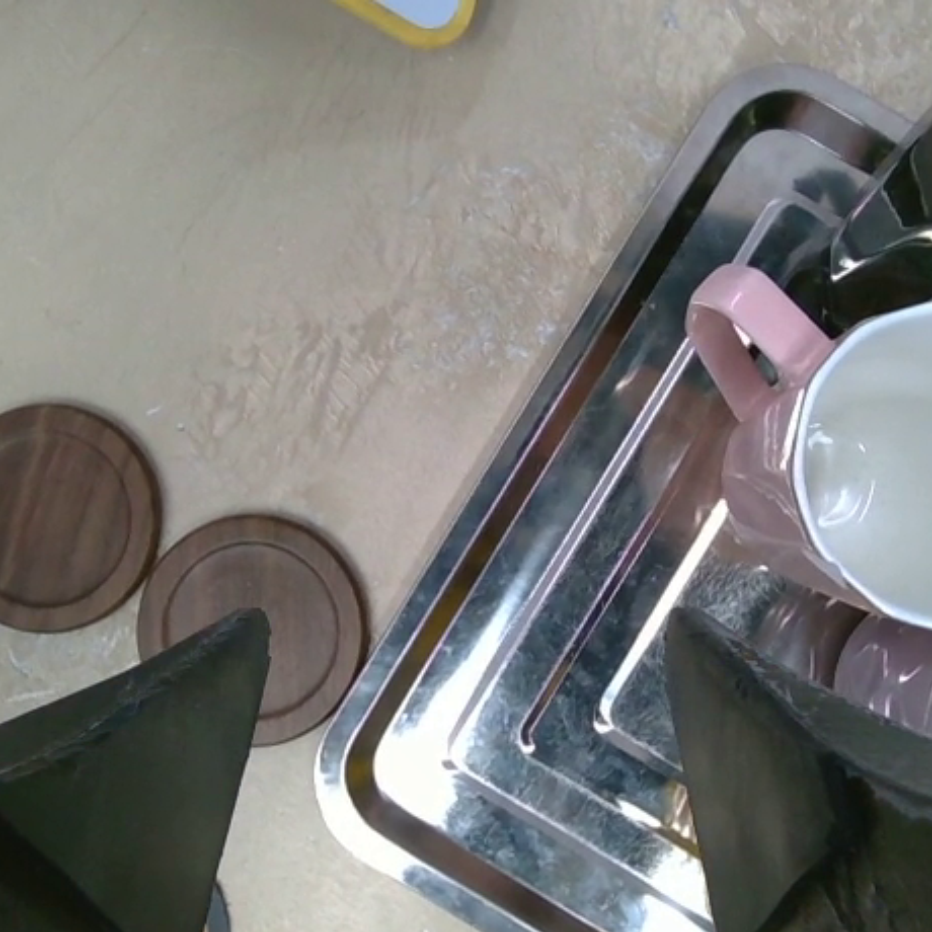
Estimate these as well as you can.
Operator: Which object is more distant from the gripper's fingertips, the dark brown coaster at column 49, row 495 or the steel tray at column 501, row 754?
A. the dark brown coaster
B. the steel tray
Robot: A
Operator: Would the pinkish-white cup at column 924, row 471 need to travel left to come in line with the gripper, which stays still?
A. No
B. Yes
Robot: B
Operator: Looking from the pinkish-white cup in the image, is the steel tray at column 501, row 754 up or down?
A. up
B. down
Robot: B
